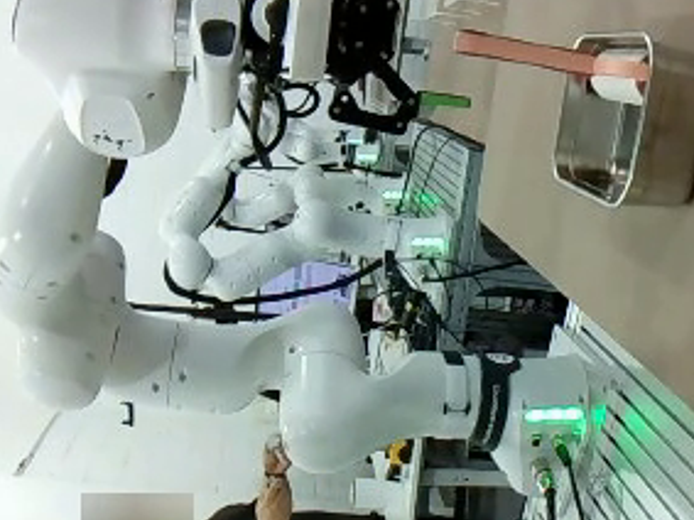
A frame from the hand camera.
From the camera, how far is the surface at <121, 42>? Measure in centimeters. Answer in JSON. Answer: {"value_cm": 61.6}
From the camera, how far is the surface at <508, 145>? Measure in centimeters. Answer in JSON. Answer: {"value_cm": 112.9}
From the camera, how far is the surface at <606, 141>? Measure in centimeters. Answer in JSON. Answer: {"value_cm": 74.4}
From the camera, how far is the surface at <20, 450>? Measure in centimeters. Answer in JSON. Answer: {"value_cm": 466.0}
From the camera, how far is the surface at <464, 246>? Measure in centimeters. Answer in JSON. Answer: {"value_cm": 212.1}
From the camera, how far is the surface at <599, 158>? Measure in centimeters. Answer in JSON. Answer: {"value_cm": 74.9}
